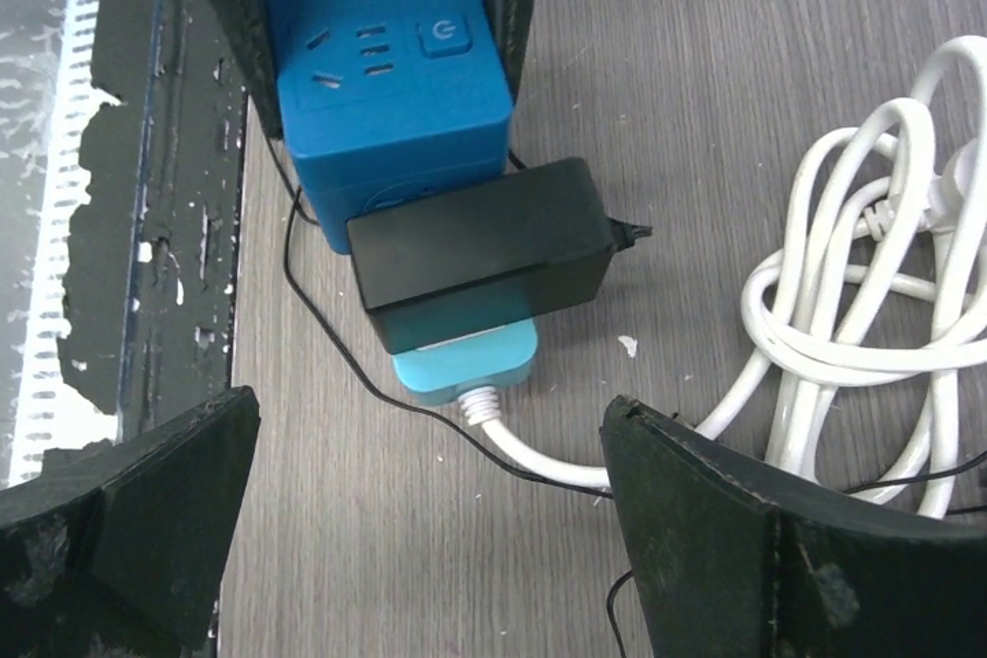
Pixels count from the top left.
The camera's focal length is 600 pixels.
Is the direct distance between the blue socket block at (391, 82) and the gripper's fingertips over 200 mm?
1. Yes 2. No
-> 2
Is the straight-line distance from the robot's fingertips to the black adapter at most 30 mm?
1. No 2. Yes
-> 1
